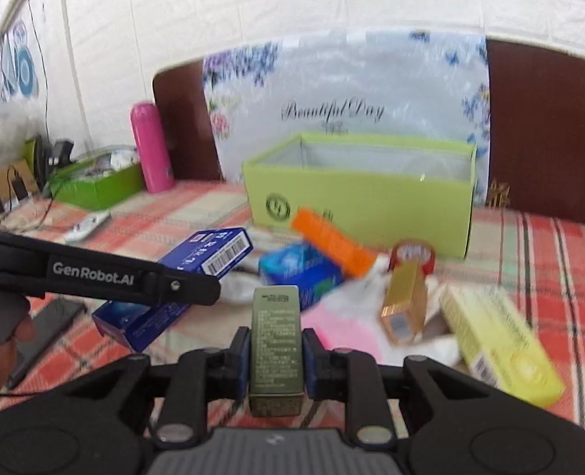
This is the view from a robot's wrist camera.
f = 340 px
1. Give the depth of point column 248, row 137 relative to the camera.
approximately 23.4 in
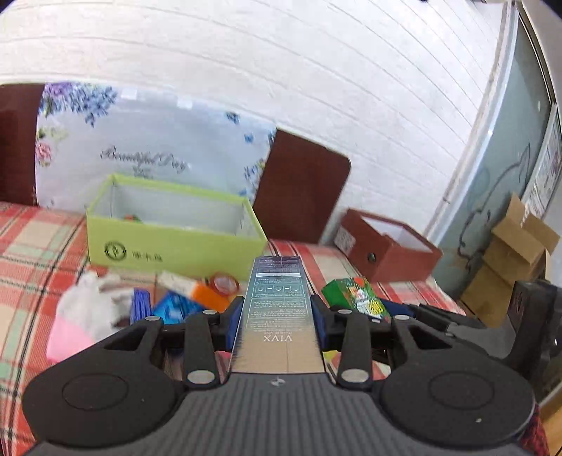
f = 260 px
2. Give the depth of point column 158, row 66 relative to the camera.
approximately 14.3 in
